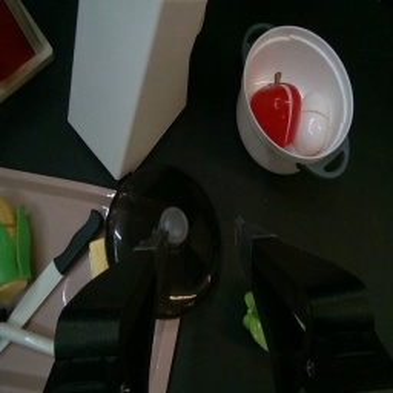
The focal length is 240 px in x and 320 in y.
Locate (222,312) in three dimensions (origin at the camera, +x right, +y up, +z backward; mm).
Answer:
(25, -88, -247)

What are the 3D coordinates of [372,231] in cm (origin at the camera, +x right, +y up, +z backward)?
(20.9, -2.9, -28.4)

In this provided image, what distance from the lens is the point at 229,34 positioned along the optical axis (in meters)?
0.325

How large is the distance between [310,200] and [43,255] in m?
0.294

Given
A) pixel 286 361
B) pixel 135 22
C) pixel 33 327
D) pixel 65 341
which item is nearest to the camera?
pixel 65 341

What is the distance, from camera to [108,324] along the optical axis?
0.229 ft

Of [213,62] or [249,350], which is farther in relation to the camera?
[213,62]

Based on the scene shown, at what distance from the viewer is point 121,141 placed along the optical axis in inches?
8.74

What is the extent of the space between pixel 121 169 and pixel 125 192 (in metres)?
0.022

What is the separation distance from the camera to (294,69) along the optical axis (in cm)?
28.8

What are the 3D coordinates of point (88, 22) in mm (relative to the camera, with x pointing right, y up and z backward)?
(-85, 103, -186)

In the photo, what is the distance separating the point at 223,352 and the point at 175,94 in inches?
8.01

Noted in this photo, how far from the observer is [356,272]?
27.2 cm

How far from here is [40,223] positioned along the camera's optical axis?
243 millimetres

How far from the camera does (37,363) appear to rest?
21.6 centimetres

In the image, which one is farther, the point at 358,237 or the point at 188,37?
the point at 358,237

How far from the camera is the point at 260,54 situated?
0.277 meters

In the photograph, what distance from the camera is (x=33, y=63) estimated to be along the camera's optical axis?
26.6cm

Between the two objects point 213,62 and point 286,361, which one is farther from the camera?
point 213,62

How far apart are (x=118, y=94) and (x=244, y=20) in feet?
0.727

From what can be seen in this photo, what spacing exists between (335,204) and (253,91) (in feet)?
0.464

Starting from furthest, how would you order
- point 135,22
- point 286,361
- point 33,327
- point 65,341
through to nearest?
point 33,327 > point 135,22 > point 286,361 > point 65,341

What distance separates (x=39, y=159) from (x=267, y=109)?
0.838 ft
